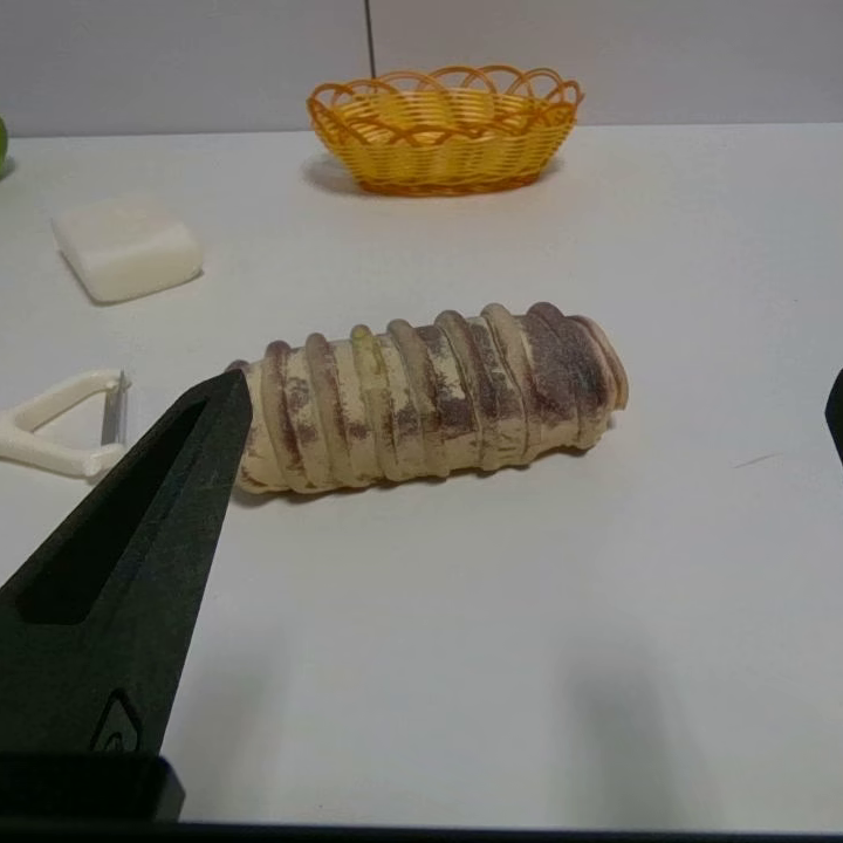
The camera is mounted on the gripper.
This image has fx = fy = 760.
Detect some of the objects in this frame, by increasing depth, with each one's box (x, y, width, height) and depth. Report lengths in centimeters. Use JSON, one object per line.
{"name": "brown ribbed cylindrical object", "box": [231, 303, 397, 190], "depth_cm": 26.8}
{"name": "white block", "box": [52, 194, 151, 109], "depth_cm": 39.1}
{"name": "yellow woven basket", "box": [308, 66, 275, 130], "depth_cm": 47.4}

